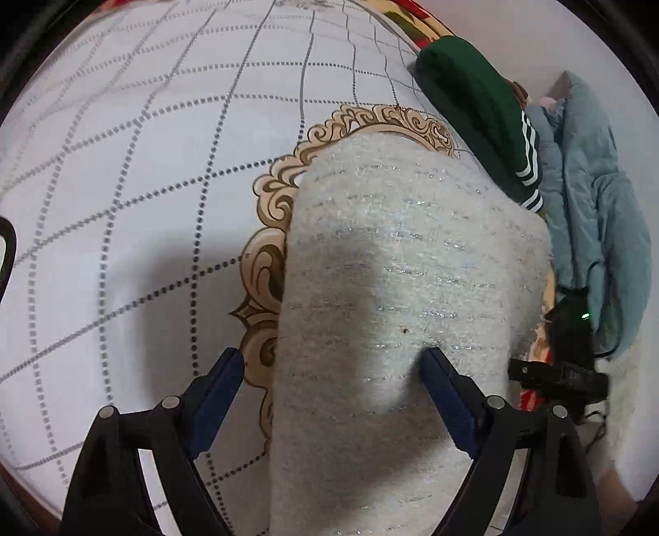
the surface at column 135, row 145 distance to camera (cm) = 10
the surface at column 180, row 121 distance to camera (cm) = 12
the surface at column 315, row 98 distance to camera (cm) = 17
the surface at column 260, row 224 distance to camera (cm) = 14
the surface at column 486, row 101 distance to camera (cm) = 24
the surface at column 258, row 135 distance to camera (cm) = 15
